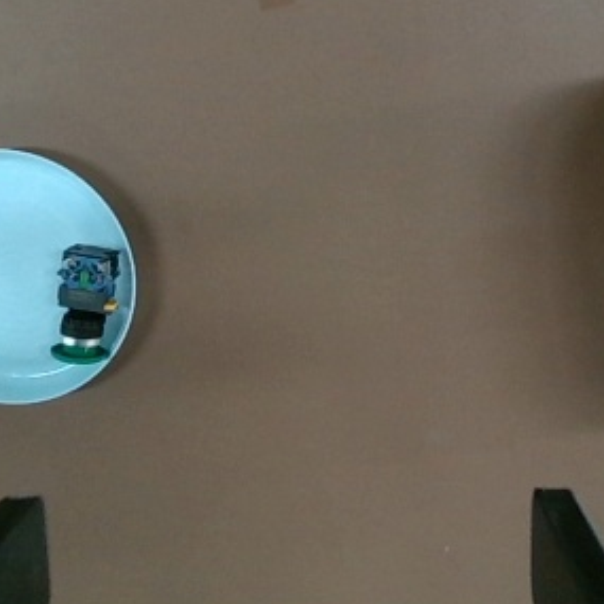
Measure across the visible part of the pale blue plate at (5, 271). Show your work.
True size: about 18.3 cm
Edge pixels: (5, 151), (5, 403)
Size in the image = 403 - 151 = 252 px
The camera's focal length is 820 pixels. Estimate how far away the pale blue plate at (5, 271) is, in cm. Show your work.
Depth = focal length * true size / size in the image = 820 * 18.3 / 252 = 59.5 cm
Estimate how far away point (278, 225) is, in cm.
58.0
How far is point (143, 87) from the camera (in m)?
0.566
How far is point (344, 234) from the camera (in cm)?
58.0
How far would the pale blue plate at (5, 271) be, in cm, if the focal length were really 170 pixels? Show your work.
Depth = focal length * true size / size in the image = 170 * 18.3 / 252 = 12.3 cm
